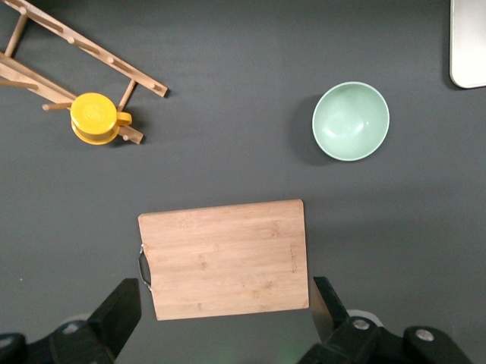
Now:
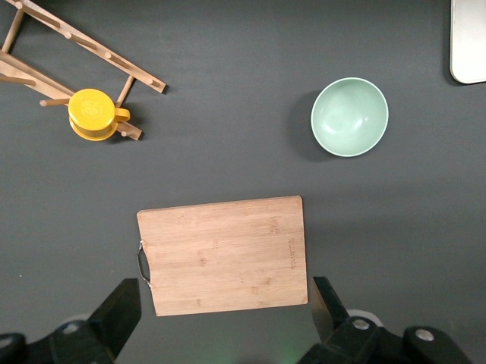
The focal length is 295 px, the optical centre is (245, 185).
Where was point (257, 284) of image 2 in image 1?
[258, 288]
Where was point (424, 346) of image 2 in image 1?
on the gripper
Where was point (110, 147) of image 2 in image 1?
[112, 151]
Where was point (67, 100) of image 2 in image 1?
[69, 104]
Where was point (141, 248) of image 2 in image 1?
[142, 252]
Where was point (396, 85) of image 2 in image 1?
[397, 89]
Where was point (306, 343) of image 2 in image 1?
[307, 348]
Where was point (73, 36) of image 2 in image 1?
[76, 40]
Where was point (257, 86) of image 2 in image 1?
[258, 91]
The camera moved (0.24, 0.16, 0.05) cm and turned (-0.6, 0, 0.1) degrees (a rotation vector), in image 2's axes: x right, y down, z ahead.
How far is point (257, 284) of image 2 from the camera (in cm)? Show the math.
Match in image 1: (258, 288)
Lens distortion: small
Without the rotation = (258, 288) rotated by (0.6, 0, -0.1) degrees = (258, 285)
Parallax in x = 258 − 257 = 1 px, too small to triangulate
Estimated depth ≈ 62.1 cm
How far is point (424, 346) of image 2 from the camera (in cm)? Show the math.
Match in image 1: it moves with the camera, so can't triangulate
Estimated depth ≈ 9.1 cm
